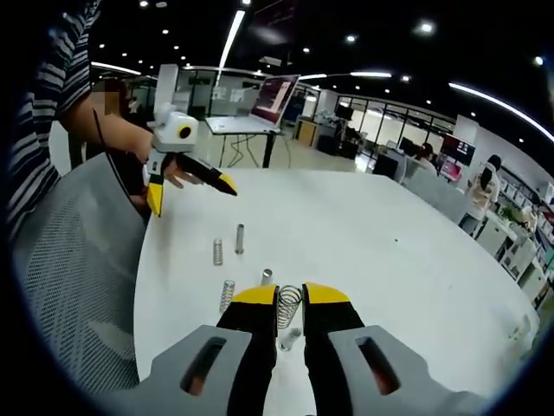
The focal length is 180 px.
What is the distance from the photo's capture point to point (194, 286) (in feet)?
0.756

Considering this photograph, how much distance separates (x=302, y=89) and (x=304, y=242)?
629.8 cm

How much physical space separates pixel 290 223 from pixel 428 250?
43.6 centimetres

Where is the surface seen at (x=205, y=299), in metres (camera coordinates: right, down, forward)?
(-0.111, 0.131, 0.218)

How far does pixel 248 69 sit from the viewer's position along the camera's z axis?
15.516 ft

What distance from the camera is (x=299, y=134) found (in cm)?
538.2

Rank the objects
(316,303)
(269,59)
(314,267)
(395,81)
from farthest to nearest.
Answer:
(269,59) > (395,81) > (314,267) > (316,303)

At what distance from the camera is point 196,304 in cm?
20.5

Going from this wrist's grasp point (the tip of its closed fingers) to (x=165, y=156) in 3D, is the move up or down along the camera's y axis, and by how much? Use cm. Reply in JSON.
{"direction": "up", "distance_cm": 14.6}

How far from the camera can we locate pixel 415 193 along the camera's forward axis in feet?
3.186

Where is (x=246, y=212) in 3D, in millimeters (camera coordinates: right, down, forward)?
(-90, 15, 430)

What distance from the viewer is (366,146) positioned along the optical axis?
17.568ft

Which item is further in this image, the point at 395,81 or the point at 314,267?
the point at 395,81

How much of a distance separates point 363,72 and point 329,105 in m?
1.836

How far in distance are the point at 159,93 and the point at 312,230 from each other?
20.643ft

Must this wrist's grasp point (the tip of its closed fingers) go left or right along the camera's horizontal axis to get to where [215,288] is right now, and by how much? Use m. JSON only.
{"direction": "left", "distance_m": 0.105}

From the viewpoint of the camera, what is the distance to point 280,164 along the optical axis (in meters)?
3.502

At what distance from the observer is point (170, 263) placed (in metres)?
0.252

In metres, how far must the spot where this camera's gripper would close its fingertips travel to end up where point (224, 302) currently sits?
0.145

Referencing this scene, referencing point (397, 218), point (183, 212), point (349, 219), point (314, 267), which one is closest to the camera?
point (314, 267)

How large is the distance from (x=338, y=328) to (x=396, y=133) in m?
6.345

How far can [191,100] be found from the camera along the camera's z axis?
4501 mm

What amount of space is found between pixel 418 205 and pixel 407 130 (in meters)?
5.514

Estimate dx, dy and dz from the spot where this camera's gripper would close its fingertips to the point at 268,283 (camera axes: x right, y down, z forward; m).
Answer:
(-0.025, 0.042, 0.104)

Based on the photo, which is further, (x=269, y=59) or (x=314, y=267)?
(x=269, y=59)

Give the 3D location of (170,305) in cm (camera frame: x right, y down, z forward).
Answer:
(-15.8, 13.7, 19.0)
